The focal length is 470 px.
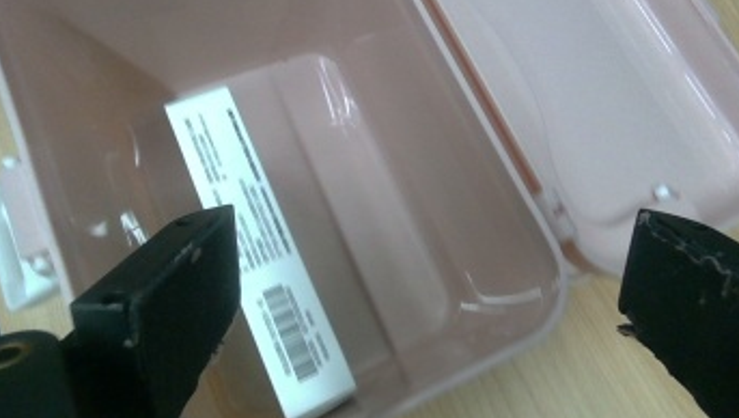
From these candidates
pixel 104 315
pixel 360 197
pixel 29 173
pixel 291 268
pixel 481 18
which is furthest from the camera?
pixel 360 197

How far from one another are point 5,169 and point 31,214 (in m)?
0.020

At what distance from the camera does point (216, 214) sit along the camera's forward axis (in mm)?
87

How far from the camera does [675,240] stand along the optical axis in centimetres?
7.7

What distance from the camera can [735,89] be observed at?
0.243 meters

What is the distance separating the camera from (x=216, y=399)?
25.5cm

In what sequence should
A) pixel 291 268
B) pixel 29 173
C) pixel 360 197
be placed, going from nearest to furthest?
pixel 29 173
pixel 291 268
pixel 360 197

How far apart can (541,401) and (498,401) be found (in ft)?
0.089

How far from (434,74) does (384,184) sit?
0.112m

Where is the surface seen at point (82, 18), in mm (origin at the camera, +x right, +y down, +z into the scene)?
(-138, -92, 228)

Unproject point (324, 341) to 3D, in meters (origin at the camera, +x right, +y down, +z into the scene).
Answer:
(-0.017, 0.051, 0.181)

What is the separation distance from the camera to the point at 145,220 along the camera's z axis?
0.272m

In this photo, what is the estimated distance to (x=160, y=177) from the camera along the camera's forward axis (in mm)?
286

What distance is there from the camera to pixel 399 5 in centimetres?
20.8

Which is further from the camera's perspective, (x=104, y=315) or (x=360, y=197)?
(x=360, y=197)

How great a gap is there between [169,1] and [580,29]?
0.222 m

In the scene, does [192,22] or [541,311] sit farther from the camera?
[192,22]

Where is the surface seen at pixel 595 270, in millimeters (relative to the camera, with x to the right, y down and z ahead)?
(88, 24, 179)

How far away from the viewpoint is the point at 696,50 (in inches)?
9.89

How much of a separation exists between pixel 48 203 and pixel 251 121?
0.537 ft

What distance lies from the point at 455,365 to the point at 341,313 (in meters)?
0.121

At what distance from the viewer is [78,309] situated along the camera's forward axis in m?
0.061
